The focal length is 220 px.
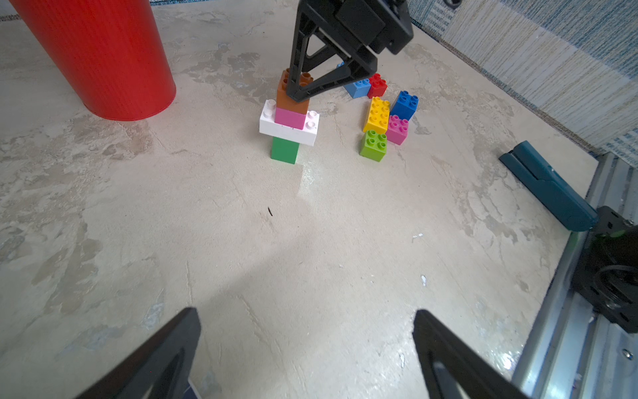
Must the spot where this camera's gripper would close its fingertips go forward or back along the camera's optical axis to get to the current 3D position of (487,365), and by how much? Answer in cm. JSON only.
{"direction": "back", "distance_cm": 3.0}

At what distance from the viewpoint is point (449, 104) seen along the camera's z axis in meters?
0.44

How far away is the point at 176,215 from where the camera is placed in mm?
230

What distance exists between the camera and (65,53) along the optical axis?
8.33 inches

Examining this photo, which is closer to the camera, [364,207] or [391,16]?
[391,16]

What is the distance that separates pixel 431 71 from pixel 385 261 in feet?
1.47

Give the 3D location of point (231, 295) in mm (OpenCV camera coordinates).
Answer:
(-72, 87, 205)

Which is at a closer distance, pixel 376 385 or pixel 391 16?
pixel 391 16

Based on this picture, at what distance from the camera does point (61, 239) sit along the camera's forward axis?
0.658ft

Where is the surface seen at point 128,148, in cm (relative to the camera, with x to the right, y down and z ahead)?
(-20.9, -4.8, 25.6)

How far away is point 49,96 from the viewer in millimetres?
271

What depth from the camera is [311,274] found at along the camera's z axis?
0.23m

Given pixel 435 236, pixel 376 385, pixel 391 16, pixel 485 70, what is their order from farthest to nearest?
1. pixel 485 70
2. pixel 435 236
3. pixel 376 385
4. pixel 391 16

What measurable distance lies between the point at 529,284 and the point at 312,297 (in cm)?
27.7

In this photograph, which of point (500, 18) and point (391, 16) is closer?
point (391, 16)

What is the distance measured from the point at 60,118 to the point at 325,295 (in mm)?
356

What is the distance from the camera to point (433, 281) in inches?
9.91

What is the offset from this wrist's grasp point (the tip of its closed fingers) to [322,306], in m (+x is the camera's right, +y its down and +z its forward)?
(0.012, 0.051, 0.120)

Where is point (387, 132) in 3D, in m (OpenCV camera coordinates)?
(0.119, -0.088, 0.343)

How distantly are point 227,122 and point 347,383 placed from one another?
0.994 ft

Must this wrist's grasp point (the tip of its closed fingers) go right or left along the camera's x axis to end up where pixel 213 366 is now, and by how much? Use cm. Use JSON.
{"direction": "left", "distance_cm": 7.7}

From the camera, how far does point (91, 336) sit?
17.3 cm

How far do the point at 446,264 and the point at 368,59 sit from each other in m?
0.23

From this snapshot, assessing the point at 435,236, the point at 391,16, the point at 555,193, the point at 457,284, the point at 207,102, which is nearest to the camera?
the point at 391,16

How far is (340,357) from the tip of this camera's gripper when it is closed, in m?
0.14

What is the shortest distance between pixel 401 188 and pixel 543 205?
0.804 feet

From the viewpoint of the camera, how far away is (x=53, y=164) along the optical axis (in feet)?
0.76
